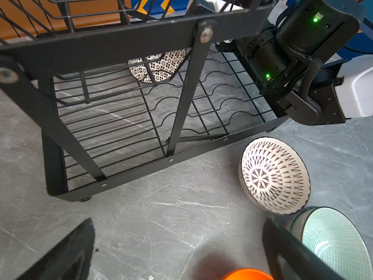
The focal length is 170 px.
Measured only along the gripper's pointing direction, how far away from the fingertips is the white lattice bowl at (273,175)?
0.18m forward.
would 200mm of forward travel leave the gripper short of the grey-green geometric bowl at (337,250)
no
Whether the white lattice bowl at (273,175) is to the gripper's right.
yes
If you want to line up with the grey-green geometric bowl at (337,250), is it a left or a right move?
Right, I think.
